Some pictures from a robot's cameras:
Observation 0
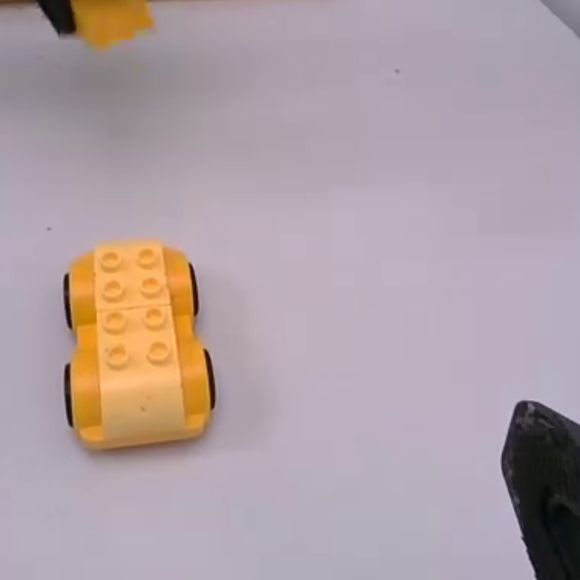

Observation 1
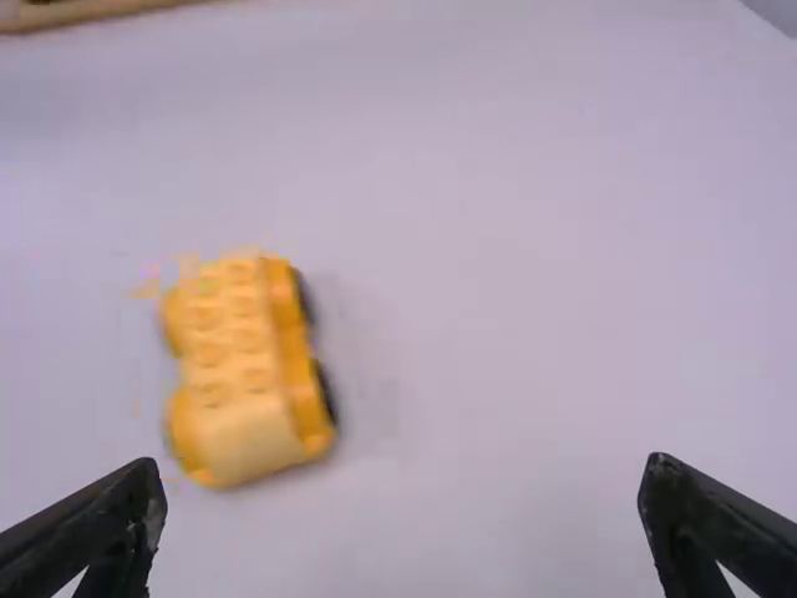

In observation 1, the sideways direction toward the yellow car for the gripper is left.
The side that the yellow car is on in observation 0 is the left.
